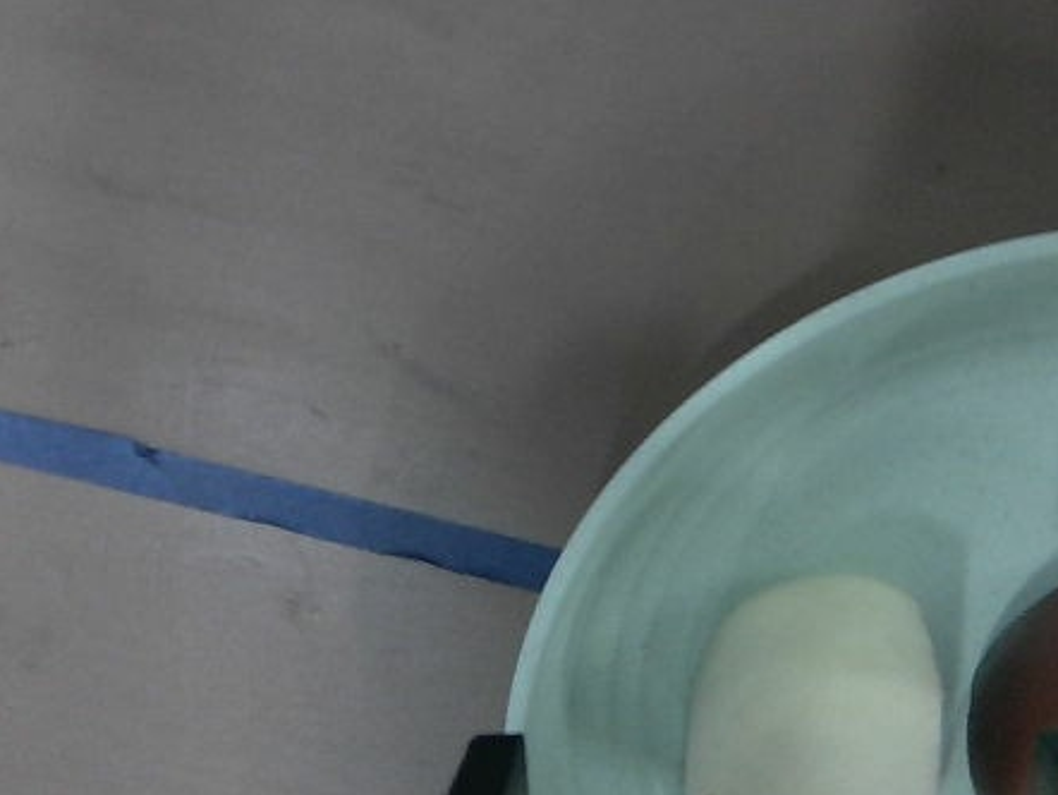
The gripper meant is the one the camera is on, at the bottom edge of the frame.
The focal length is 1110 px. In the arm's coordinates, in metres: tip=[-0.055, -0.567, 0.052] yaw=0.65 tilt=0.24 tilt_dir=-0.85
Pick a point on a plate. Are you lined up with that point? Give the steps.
Plate: pixel (1020, 415)
Spot straight below the gripper: (765, 712)
Offset right in the image ≈ 0.046 m
Offset up in the image ≈ 0.038 m
Image right, in the arm's axes = (cos(yaw), sin(yaw)) = (cos(0.65), sin(0.65)) = (0.796, 0.605)
Image up, in the arm's axes = (-sin(yaw), cos(yaw)) = (-0.605, 0.796)
Move = offset right × image right + offset up × image up = 0.046 × (0.796, 0.605) + 0.038 × (-0.605, 0.796) = (0.014, 0.058) m
Target = tip + move = (-0.055, -0.567) + (0.014, 0.058) = (-0.041, -0.509) m
Distance to move = √(0.014² + 0.058²) = 0.060 m
Lined up (within 0.02 m)? 0.060 ≥ 0.02, so no
